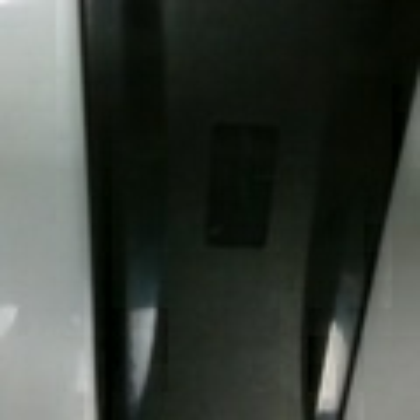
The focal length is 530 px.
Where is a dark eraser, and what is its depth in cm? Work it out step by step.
Location: (239, 183)
Opposite edges: (235, 247), (246, 128)
Size in the image = sqrt((246 - 235)**2 + (247 - 128)**2) = 120 px
Physical size ~ 2.0 cm
Depth = focal length * physical size / size in the image = 530 * 2.0 / 120 = 8.8 cm
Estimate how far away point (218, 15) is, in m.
0.072
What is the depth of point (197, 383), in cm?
10.1
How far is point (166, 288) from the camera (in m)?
0.092
